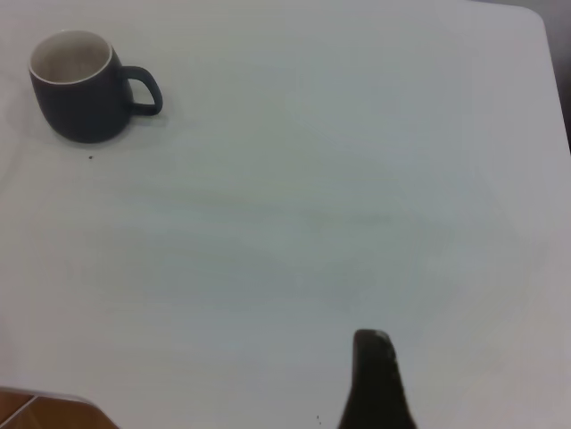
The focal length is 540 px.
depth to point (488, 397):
455 mm
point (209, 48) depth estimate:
666 mm
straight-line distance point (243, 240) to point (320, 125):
169 mm
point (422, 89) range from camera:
637 mm
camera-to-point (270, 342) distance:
476 mm
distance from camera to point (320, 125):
606 mm
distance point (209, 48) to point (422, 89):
261 mm
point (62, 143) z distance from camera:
586 mm
